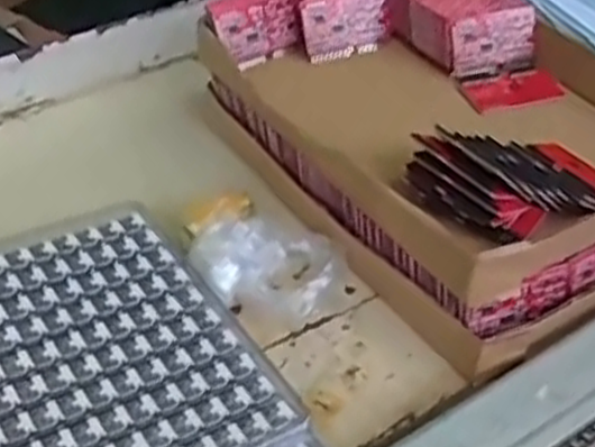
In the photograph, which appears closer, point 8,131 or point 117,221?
point 117,221

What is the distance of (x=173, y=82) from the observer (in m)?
0.74

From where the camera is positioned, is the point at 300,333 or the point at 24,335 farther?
the point at 300,333

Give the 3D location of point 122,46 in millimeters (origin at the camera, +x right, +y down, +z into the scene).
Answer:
(-139, -141, 721)

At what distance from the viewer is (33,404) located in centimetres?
42.6

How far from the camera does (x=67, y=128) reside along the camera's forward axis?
0.72 m

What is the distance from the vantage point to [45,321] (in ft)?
1.53

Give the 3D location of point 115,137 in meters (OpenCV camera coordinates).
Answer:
(-0.150, -0.071, 0.741)

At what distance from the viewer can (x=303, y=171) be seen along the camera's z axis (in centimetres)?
60.0

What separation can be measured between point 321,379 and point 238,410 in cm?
9.3

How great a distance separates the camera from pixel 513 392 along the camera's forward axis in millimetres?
475

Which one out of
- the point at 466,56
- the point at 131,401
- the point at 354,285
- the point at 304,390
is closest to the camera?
the point at 131,401

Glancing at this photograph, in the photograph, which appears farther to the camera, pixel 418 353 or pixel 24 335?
pixel 418 353

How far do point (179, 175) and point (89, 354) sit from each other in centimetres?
32.5

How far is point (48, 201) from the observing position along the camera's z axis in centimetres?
72.5

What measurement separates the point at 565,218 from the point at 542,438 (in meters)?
0.15

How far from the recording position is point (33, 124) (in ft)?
2.32

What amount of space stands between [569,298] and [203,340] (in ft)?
0.74

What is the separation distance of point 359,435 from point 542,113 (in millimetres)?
287

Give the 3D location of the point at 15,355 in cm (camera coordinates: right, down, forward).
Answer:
(-14.2, 6.6, 44.7)

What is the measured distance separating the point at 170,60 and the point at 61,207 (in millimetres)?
151

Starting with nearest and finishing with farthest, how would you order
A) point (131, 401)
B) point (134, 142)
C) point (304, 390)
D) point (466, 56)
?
point (131, 401) → point (304, 390) → point (466, 56) → point (134, 142)

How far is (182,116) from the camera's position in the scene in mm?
742
